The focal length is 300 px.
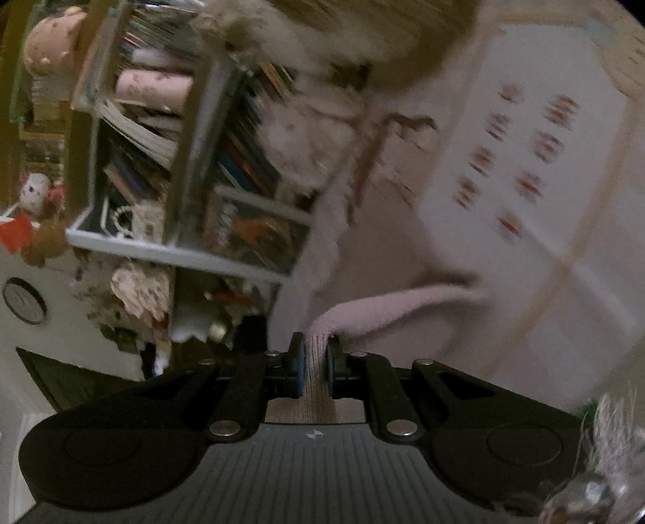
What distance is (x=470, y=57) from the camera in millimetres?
238

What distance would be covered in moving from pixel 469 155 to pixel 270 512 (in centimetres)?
29.9

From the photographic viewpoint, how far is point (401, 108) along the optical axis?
0.37 m

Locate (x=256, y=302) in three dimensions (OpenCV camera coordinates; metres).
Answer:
(-0.168, 0.100, 0.899)

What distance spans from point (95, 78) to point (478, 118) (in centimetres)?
67.1

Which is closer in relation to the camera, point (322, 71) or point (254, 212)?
point (322, 71)

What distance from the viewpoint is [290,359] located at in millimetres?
96

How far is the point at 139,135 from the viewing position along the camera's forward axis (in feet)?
1.58

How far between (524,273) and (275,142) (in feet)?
1.53

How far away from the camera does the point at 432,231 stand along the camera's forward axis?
0.936 ft

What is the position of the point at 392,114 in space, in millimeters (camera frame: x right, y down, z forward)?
(118, -230, 392)

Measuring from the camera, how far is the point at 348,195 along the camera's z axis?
0.49m

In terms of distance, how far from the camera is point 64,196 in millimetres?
531

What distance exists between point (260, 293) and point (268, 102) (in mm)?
525

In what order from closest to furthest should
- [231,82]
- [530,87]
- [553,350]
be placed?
[553,350], [530,87], [231,82]

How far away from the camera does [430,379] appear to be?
75 millimetres

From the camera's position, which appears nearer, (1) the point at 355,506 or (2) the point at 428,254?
(1) the point at 355,506

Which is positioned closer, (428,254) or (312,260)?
(428,254)

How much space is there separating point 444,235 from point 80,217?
0.84 metres

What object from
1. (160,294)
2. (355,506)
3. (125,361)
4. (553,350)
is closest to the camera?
(355,506)

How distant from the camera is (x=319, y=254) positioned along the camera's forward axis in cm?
57.0

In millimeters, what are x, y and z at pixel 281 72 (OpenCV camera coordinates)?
(-67, -423, 544)

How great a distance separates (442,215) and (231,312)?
82.1 centimetres
